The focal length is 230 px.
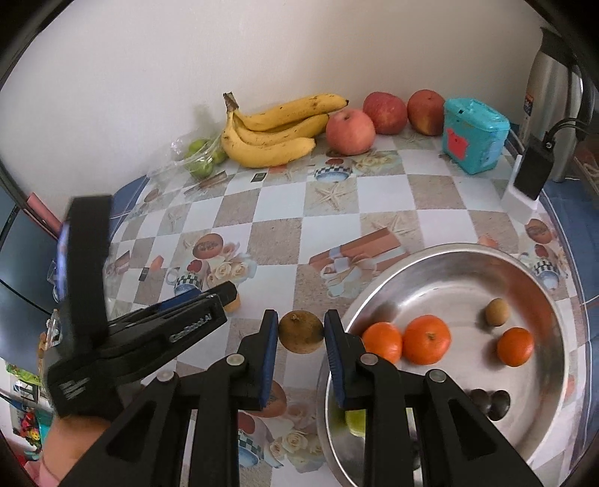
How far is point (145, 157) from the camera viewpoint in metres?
0.50

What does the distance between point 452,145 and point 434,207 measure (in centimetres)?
11.2

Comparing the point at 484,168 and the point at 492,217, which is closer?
the point at 492,217

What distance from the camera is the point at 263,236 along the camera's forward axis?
0.27 metres

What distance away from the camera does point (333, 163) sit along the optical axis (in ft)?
1.00

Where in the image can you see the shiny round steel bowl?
(542, 292)

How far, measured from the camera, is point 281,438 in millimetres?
155

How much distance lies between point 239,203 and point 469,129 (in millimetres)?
326

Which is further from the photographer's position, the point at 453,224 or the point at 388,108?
the point at 388,108

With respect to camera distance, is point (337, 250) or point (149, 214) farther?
point (149, 214)

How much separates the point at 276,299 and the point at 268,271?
0.115 ft

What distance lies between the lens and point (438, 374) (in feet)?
0.20

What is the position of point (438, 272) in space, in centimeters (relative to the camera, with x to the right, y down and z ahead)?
(12.3, 1.3, 17.4)

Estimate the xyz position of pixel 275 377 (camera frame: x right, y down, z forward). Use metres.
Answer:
(-0.020, 0.108, 0.187)

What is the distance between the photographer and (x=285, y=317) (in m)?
0.12

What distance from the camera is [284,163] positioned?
1.115ft

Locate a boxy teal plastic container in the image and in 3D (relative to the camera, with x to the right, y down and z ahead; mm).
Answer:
(473, 136), at (212, -146, 188)

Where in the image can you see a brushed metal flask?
[550,97]

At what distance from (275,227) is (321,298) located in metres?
0.11

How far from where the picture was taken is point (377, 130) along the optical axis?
1.015 feet
